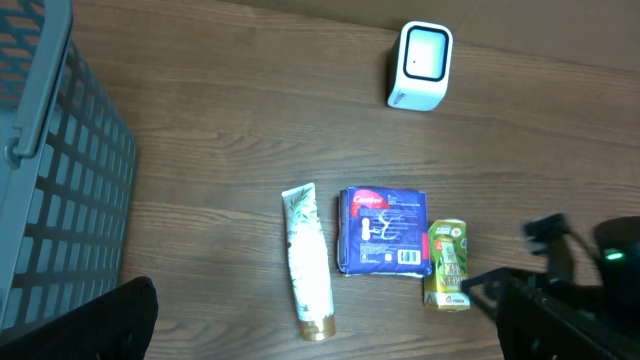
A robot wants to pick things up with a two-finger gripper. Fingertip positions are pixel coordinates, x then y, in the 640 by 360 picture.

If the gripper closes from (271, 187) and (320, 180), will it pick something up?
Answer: No

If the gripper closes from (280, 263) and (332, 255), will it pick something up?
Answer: Yes

